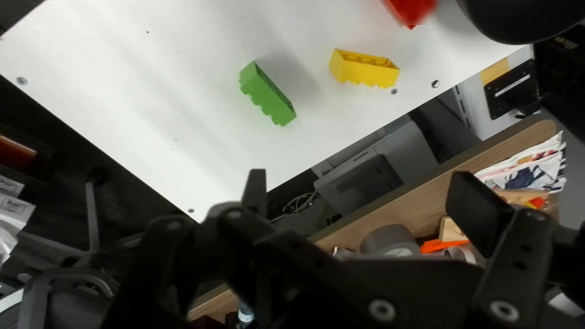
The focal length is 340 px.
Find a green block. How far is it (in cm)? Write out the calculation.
Pixel: (267, 96)
Edge pixels: (242, 70), (289, 122)
Span in the image = sqrt((289 - 242)^2 + (122 - 70)^2) = 70 px
Real span: about 7.0 cm
Distance = focal length * real span / span in the image = 340 * 7.0 / 70 = 34.0 cm
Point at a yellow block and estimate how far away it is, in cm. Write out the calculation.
Pixel: (364, 70)
Edge pixels: (329, 64), (397, 76)
Span in the image = sqrt((397 - 329)^2 + (76 - 64)^2) = 69 px
Real span: about 7.0 cm
Distance = focal length * real span / span in the image = 340 * 7.0 / 69 = 34.5 cm
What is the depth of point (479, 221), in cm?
13.5
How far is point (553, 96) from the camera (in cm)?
100.5
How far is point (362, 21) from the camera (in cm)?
32.8
